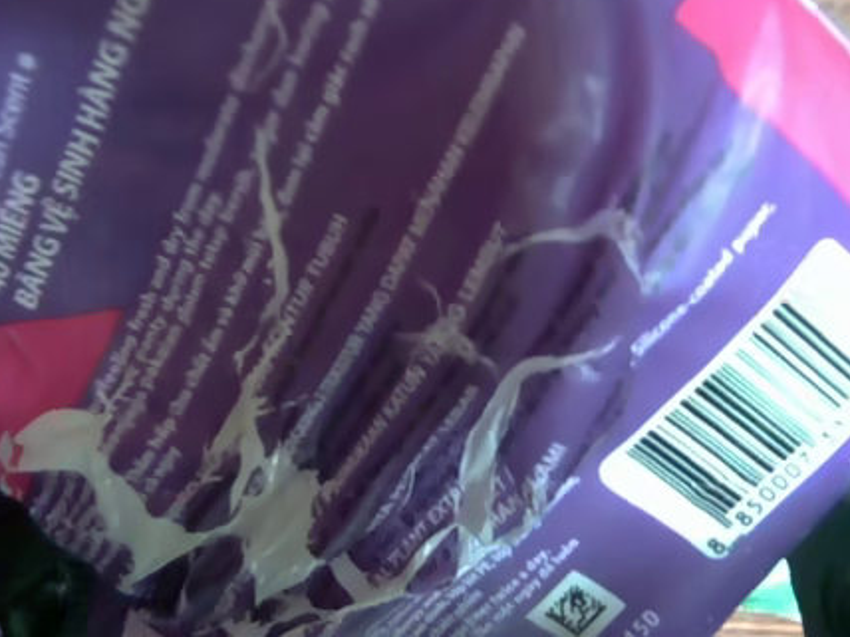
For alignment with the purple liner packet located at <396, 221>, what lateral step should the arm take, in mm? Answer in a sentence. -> I'd say 3 millimetres left.
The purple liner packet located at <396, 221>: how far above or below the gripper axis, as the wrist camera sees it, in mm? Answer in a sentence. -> You need 51 millimetres up.
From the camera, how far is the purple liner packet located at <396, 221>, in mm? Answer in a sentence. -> It's 59 millimetres away.
